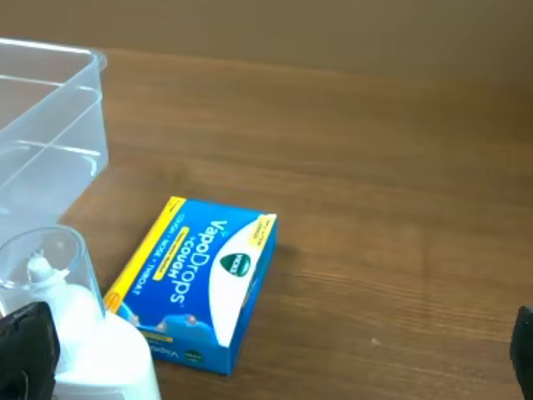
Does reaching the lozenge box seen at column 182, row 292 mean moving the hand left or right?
Left
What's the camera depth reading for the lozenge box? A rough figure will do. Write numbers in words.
Two hundred seventy-eight millimetres
